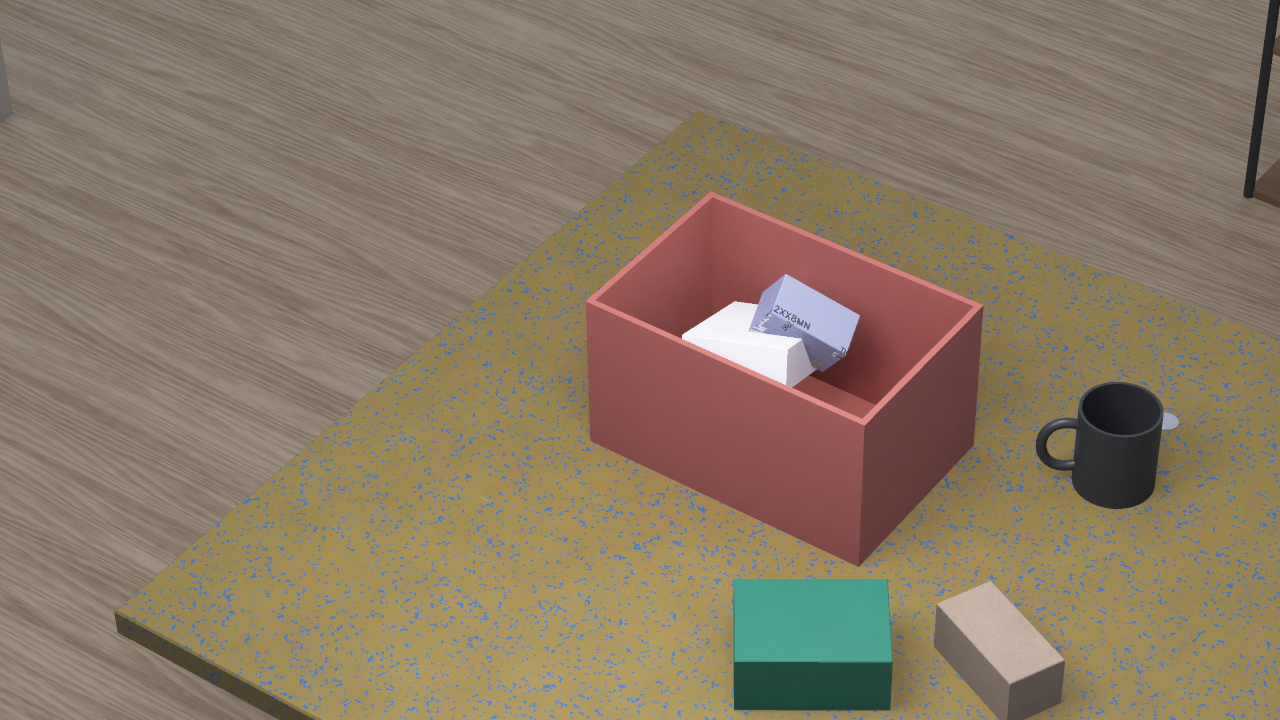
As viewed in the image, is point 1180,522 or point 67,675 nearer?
point 1180,522

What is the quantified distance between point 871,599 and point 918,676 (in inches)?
3.17

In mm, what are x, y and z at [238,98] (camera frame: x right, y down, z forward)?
(-580, -378, 4549)

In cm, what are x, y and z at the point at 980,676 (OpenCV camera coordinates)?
(29.1, 27.1, 269.2)

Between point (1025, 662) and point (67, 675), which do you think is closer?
point (1025, 662)

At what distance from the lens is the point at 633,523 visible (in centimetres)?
288.3

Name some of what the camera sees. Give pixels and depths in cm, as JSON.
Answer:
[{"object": "mug", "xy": [1111, 445], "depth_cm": 283.9}]

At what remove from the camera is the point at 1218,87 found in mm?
4533

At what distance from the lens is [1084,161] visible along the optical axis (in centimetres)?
440.2

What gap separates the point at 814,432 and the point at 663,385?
165mm

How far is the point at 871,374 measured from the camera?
297.9 cm

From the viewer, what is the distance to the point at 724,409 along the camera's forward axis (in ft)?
9.272

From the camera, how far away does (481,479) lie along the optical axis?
293.1 cm

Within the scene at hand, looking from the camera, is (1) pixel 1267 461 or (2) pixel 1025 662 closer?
(2) pixel 1025 662

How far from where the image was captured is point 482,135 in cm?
447.1

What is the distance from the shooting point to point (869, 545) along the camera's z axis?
2836 mm

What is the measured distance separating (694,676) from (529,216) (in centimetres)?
167.2

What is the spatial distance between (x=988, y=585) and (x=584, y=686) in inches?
14.25
